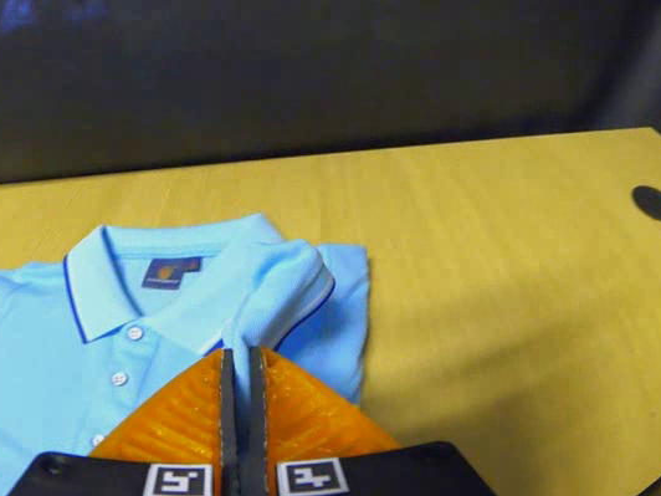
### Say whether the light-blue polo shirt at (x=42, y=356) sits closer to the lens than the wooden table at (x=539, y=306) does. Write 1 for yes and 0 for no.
1

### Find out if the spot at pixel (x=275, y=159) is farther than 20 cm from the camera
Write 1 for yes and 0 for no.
1

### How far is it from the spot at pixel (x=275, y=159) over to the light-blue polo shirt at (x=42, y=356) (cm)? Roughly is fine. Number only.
29

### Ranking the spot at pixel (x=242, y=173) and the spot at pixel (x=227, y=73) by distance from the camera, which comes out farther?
spot at pixel (x=242, y=173)

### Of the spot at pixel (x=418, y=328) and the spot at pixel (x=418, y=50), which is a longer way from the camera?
spot at pixel (x=418, y=50)

